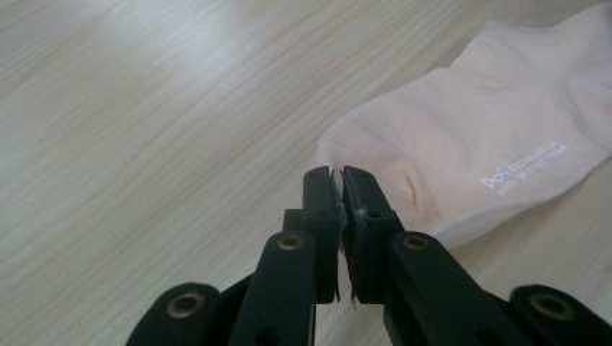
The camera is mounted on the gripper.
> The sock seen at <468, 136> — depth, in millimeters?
165 millimeters
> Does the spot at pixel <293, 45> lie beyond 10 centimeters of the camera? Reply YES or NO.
YES
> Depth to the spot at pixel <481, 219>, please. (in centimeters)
12.8 centimeters
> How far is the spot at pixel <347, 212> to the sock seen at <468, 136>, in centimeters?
10.7 centimeters
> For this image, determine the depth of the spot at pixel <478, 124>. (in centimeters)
16.8 centimeters
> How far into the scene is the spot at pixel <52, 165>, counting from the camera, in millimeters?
186 millimeters
